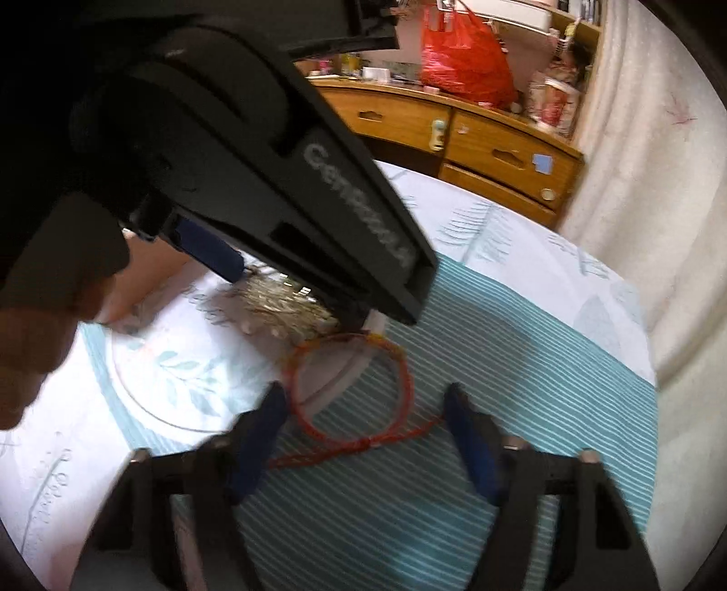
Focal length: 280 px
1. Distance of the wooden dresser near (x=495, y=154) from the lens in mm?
567 mm
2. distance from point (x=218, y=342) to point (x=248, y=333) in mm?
19 mm
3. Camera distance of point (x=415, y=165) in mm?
725 mm
